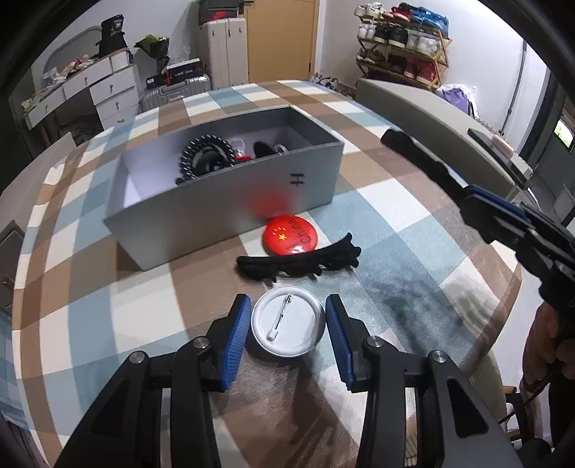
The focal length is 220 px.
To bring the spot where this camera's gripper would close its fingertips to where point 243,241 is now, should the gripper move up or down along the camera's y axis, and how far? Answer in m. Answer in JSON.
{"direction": "up", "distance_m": 0.039}

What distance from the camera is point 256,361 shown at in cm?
12.3

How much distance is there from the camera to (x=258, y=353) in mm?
126

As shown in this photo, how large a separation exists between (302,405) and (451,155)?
421 millimetres

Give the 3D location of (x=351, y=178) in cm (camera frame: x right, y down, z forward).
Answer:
(6.9, -7.4, 22.7)

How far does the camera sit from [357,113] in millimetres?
354

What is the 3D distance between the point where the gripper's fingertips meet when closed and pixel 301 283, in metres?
0.027

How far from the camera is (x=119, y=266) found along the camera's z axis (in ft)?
0.508

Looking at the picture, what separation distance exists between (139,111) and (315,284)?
173.1 centimetres

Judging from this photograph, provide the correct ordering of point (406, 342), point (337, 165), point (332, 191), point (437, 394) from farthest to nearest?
1. point (332, 191)
2. point (337, 165)
3. point (406, 342)
4. point (437, 394)

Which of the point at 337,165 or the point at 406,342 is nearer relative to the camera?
the point at 406,342

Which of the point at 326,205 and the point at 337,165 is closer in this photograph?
the point at 337,165

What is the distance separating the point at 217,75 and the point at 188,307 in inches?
65.24

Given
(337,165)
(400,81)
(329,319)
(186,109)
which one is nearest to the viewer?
(329,319)

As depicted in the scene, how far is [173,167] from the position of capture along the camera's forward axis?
0.192m

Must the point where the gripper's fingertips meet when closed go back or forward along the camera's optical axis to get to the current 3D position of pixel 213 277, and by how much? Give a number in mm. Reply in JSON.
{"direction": "forward", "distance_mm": 25}

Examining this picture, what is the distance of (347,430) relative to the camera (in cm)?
9.6

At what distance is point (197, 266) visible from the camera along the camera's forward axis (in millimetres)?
160

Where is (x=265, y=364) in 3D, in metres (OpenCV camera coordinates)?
(-0.014, 0.072, 0.122)

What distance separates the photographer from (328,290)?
153 millimetres

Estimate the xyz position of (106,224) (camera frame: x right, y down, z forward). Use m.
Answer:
(-0.115, -0.014, 0.105)

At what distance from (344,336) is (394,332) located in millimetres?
78

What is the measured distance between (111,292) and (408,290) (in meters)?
0.243

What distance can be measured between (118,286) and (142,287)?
0.028 metres

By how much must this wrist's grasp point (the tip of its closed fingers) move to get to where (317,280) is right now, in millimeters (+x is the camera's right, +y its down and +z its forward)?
(22, -10, 26)

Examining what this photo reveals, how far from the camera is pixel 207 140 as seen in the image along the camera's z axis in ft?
0.550
